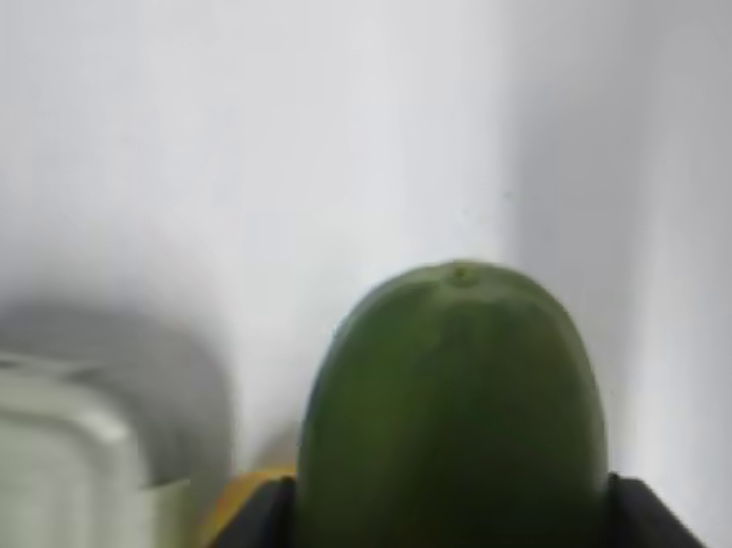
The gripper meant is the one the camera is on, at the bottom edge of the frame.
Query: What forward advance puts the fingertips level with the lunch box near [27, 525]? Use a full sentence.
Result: The forward distance from the fingertips along the gripper's pointing direction to the lunch box near [27, 525] is 100 millimetres.
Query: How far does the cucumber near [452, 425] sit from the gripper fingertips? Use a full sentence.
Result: From the fingertips, the distance to the cucumber near [452, 425] comes to 35 millimetres.
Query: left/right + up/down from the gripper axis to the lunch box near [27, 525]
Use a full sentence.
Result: The in-plane displacement from the gripper axis to the lunch box near [27, 525] amounts to 122 millimetres to the left and 68 millimetres down.
